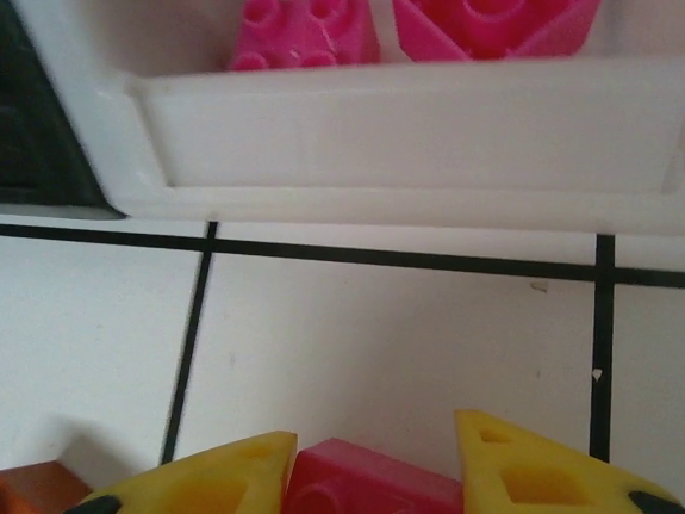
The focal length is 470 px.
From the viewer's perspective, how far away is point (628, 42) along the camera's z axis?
11.0 centimetres

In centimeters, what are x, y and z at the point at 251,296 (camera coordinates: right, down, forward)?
(-2.4, 1.0, 12.4)

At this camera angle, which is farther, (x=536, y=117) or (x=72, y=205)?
(x=72, y=205)

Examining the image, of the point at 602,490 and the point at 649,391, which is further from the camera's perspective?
the point at 649,391

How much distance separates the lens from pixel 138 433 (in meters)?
0.122

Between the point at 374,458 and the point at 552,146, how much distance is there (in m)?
0.070

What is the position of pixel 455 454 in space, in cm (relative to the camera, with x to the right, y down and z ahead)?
(1.8, 3.1, 7.2)

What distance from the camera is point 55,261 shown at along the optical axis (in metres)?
0.143

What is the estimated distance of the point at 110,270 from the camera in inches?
5.40

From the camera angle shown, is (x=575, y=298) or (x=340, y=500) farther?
(x=575, y=298)

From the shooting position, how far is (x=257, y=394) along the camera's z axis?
0.382ft

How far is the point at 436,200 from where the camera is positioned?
3.36 inches

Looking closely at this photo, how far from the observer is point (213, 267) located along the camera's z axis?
0.129 m

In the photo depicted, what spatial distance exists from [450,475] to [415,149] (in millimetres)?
52

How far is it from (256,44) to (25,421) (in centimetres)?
12.0

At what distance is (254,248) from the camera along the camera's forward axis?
12.7cm

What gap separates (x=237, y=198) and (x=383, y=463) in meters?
0.061

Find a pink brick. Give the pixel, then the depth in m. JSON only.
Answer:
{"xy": [373, 512], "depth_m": 0.081}
